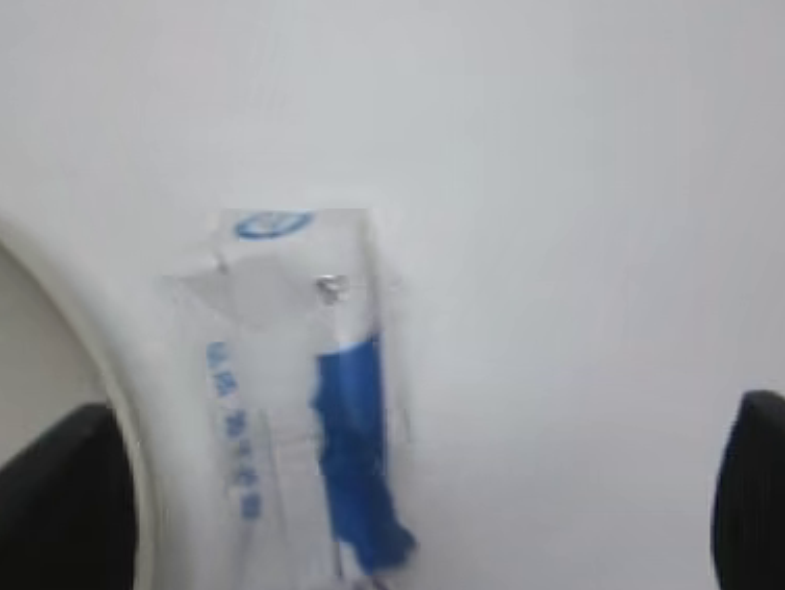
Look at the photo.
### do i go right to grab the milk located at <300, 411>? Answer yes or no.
No

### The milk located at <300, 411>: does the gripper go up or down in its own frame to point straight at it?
Down

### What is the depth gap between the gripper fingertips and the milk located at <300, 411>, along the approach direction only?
About 147 mm

